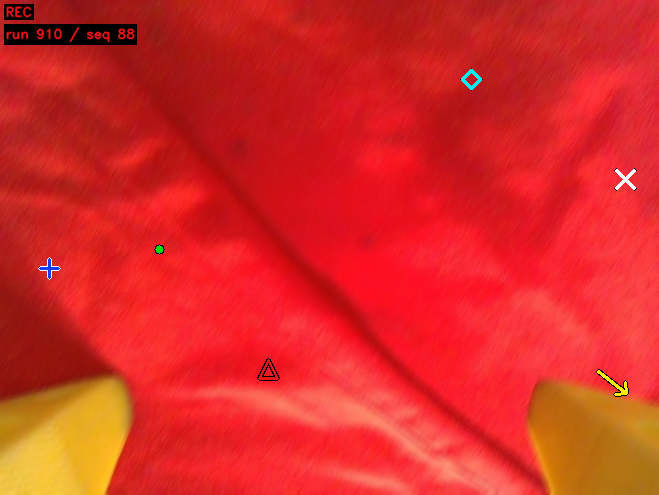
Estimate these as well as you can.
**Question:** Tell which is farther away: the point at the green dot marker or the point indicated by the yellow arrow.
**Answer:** The point indicated by the yellow arrow.

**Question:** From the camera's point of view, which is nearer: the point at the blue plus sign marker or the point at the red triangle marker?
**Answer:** The point at the blue plus sign marker.

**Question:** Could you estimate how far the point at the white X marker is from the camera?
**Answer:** About 13.5 cm.

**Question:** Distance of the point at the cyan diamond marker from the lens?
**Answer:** About 9.6 cm.

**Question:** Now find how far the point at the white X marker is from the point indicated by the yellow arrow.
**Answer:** About 12.2 cm.

